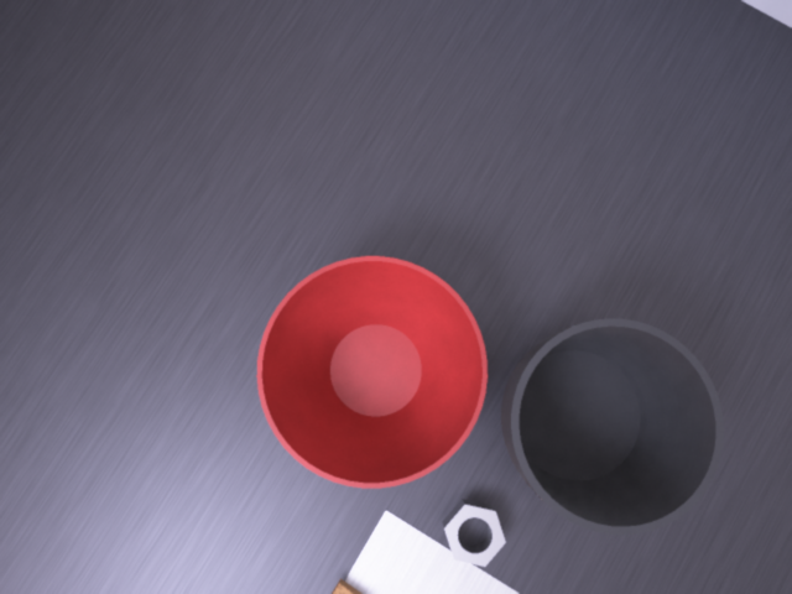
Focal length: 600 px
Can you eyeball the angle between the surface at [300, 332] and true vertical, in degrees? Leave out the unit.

26

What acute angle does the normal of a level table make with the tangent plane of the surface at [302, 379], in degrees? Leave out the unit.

29

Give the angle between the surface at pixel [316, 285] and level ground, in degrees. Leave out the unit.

73

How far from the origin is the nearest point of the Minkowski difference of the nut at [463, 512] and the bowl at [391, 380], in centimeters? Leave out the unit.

4.9

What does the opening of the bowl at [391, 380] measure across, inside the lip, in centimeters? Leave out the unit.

11.7

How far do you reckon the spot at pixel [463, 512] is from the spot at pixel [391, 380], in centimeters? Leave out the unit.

9.0

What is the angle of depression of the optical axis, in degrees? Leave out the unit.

83

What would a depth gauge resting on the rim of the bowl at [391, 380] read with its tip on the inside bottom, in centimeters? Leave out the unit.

6.1

